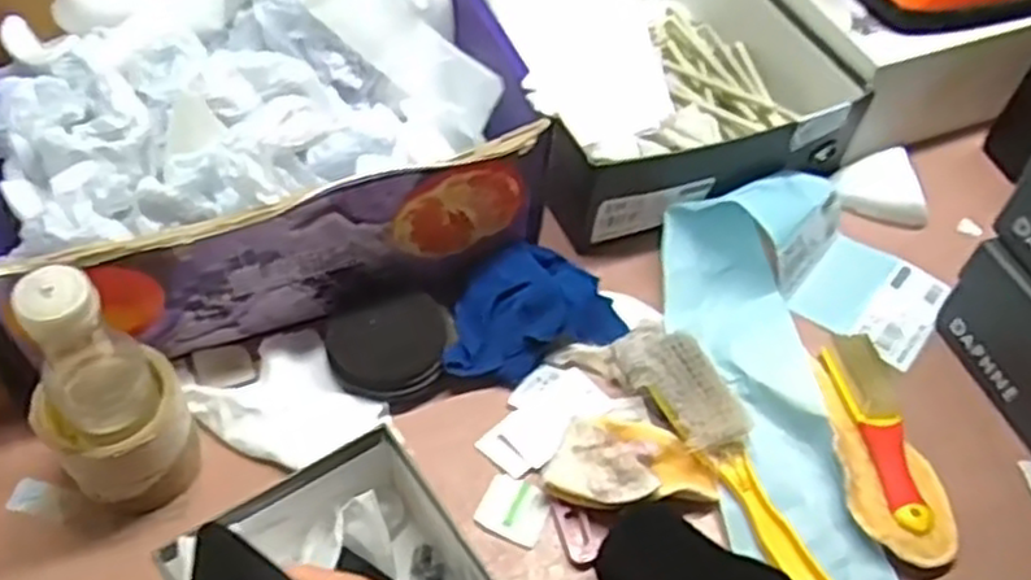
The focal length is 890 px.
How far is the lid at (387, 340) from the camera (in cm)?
66.1
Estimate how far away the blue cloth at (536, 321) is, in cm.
67.7
